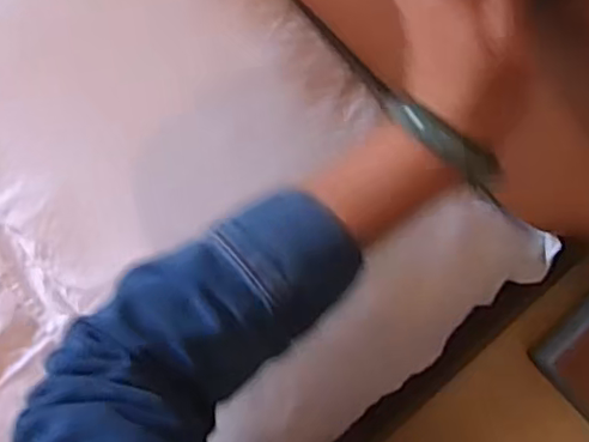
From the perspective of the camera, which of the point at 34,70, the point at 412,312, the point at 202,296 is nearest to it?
the point at 202,296

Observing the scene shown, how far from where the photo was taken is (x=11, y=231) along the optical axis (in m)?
0.735

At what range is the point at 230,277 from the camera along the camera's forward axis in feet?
1.226

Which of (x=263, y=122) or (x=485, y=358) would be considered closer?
(x=263, y=122)

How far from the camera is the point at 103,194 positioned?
66.7 cm

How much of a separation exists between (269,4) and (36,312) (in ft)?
1.336

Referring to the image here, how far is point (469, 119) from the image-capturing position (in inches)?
14.31

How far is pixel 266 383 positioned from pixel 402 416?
16.4 cm

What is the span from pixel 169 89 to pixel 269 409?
12.78 inches

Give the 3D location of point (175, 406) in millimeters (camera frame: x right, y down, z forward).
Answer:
(-60, 90, 353)

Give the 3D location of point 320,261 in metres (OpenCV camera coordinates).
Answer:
(0.012, 0.020, 0.379)

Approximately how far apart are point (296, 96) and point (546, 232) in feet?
0.931

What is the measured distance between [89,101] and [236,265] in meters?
0.350

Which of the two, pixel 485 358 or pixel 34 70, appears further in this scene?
pixel 485 358

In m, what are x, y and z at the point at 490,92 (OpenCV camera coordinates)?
(0.095, -0.065, 0.357)

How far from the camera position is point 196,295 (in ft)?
1.213

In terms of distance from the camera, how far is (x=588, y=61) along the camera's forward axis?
1.246ft

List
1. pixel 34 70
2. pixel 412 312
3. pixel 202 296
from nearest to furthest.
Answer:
1. pixel 202 296
2. pixel 34 70
3. pixel 412 312

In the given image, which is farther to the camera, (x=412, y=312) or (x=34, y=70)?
(x=412, y=312)

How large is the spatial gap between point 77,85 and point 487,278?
451 millimetres

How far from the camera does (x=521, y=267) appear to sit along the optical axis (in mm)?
752

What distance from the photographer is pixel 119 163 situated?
0.666 m

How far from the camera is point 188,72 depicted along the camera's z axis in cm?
66.6
